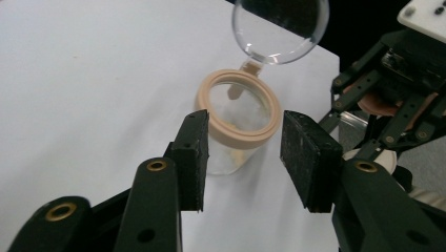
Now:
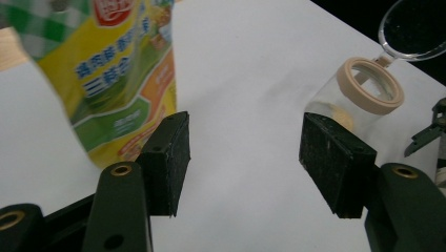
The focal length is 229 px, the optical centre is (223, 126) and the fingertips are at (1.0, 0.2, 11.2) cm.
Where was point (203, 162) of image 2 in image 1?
out of view
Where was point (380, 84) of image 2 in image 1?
[256, 96]
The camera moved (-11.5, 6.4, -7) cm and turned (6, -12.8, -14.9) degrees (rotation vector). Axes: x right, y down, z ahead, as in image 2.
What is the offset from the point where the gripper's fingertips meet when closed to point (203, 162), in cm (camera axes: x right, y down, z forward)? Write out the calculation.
In image 1: out of view, so can't triangulate
Estimated depth ≈ 25.8 cm
Right of the camera = (x − centre x) × depth ÷ focal length = (203 − 223) × 25.8 ÷ 229 = -2.3 cm
Down from the camera = (y − centre y) × depth ÷ focal length = (162 − 126) × 25.8 ÷ 229 = 4.1 cm
Offset = (right, down, depth) − fingertips = (-2.3, 4.1, 25.8) − (1.0, 0.2, 11.2) = (-3.3, 3.9, 14.6) cm
Is that point where the fingertips would close? no
